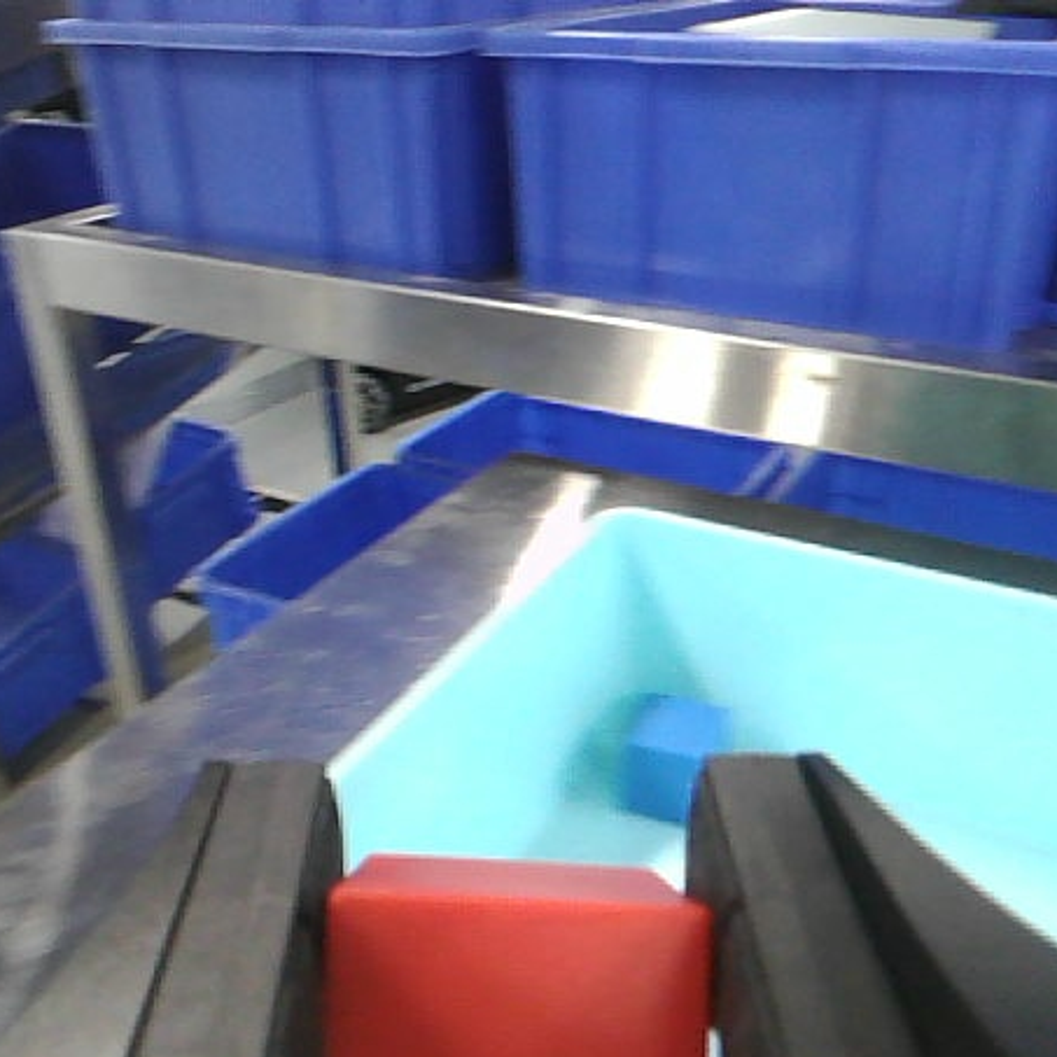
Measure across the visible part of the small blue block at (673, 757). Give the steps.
True size ≈ 4.6 cm
Edge pixels: (656, 818), (690, 702)
Apparent size = √((690 - 656)² + (818 - 702)²) = 121 px
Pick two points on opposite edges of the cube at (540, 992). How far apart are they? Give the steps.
True size ≈ 3.2 cm
Edge pixels: (328, 986), (709, 997)
Apparent size = √((709 - 328)² + (997 - 986)²) = 381 px
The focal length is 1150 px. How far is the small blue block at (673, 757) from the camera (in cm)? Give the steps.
Depth = focal length × true size / apparent size = 1150 × 4.6 / 121 = 43.7 cm
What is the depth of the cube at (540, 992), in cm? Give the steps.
Depth = focal length × true size / apparent size = 1150 × 3.2 / 381 = 9.7 cm
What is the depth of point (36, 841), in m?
0.451
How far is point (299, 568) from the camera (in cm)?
121.8
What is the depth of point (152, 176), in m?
0.894
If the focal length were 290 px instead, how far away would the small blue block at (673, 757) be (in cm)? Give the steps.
Depth = focal length × true size / apparent size = 290 × 4.6 / 121 = 11.0 cm
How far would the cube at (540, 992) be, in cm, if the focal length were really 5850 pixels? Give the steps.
Depth = focal length × true size / apparent size = 5850 × 3.2 / 381 = 49.1 cm
